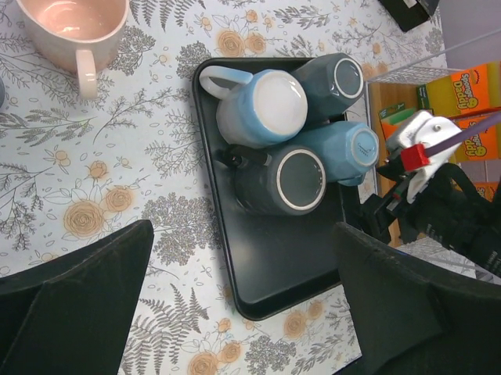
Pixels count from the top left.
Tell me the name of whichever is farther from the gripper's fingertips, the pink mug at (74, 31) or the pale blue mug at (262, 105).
the pink mug

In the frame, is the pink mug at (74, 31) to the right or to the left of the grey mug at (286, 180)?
left

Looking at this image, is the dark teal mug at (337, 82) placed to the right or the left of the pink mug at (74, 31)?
right

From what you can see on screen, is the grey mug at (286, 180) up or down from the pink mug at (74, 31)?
down

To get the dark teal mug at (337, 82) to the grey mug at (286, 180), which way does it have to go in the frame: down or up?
down

